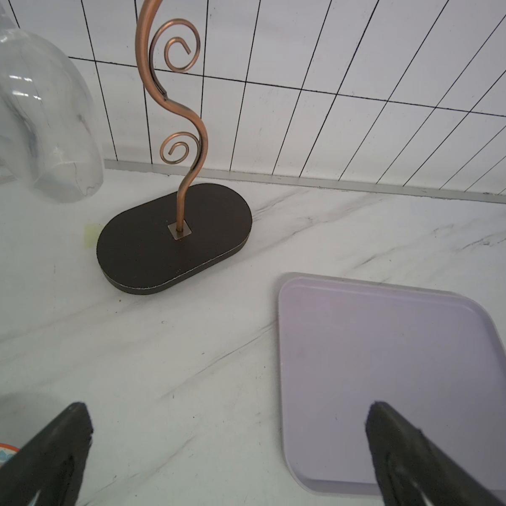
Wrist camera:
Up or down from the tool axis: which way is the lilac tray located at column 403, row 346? It's down in the gripper's frame.
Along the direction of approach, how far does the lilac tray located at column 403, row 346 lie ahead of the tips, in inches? 8.2in or so.
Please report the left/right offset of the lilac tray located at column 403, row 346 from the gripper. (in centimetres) About 22.8cm to the right, I think.
